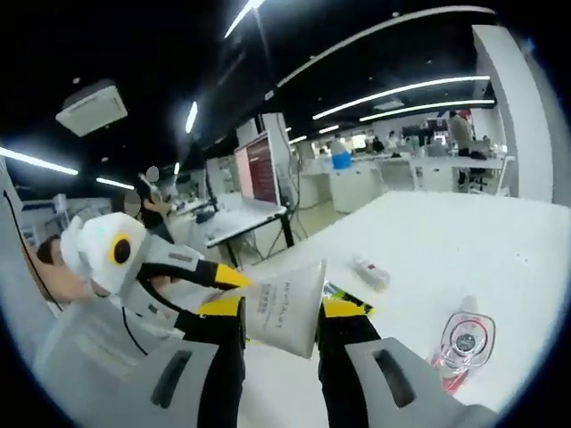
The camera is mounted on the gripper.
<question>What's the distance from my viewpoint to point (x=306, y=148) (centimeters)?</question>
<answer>Point (x=306, y=148) sits about 489.1 centimeters away.</answer>
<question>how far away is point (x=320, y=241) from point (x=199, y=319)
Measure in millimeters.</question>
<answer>It comes to 565 millimeters.</answer>
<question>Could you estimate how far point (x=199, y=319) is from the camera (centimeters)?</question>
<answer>Point (x=199, y=319) sits about 7.5 centimeters away.</answer>
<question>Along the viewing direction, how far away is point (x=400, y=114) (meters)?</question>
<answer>Looks like 3.940 meters.</answer>
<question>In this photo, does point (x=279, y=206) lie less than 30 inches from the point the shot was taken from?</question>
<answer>Yes.</answer>
